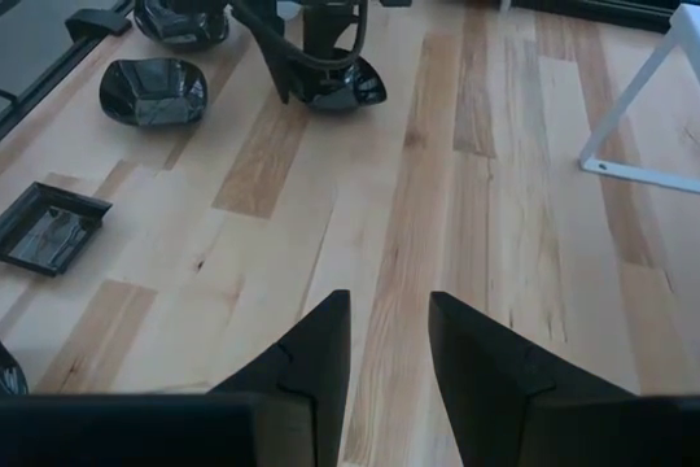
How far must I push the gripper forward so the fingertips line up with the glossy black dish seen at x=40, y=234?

17.1 cm along the approach axis.

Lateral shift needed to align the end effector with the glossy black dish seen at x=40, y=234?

About 22.4 cm left.

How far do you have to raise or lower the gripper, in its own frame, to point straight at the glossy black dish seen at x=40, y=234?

Move 4.3 cm down.

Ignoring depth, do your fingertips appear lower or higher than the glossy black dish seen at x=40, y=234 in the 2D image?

The fingertips are lower in the 2D image.

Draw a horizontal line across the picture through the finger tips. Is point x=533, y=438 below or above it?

Point x=533, y=438 appears below the finger tips in the picture.

